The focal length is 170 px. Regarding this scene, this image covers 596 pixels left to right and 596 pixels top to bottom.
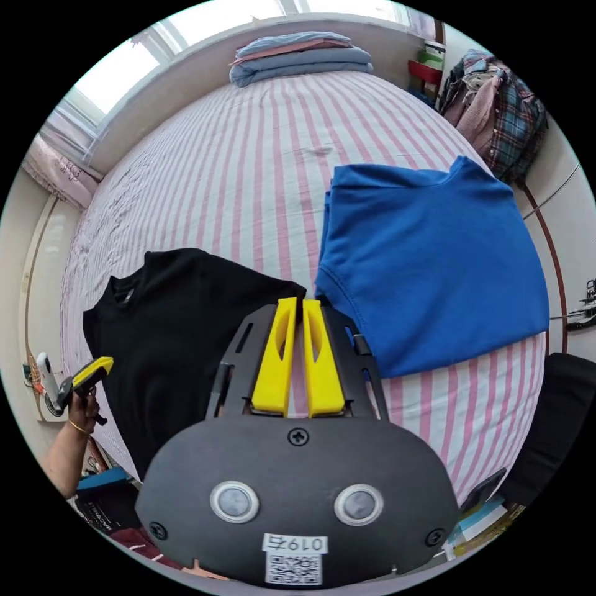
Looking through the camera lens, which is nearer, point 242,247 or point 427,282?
point 427,282

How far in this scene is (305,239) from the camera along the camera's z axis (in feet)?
0.698

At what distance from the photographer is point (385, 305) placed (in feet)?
0.530

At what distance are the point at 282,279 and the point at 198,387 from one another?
201mm

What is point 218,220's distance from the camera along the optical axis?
0.250 m

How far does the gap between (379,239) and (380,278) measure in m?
0.044

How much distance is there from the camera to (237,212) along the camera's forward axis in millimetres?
244

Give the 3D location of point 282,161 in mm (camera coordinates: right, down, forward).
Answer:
(-28, -242, 242)

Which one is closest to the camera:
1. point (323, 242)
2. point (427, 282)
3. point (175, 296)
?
point (427, 282)

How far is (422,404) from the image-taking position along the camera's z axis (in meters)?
0.149

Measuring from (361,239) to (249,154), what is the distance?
0.289 m

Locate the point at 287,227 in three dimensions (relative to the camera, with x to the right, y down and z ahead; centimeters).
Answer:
(-1.4, -10.0, 22.0)

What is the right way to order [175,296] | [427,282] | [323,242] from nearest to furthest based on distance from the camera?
[427,282] < [323,242] < [175,296]

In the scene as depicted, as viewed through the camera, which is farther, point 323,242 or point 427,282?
point 323,242

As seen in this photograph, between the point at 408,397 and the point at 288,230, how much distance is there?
0.251 metres

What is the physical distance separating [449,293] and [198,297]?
31.6 centimetres

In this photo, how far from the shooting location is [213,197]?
10.35 inches

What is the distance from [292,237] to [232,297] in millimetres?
111

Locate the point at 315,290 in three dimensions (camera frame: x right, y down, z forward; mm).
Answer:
(19, -13, 186)

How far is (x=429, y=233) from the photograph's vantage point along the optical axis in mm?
154

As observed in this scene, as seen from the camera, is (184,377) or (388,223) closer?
(388,223)

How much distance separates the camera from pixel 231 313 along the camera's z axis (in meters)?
0.217

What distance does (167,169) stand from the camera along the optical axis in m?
0.331
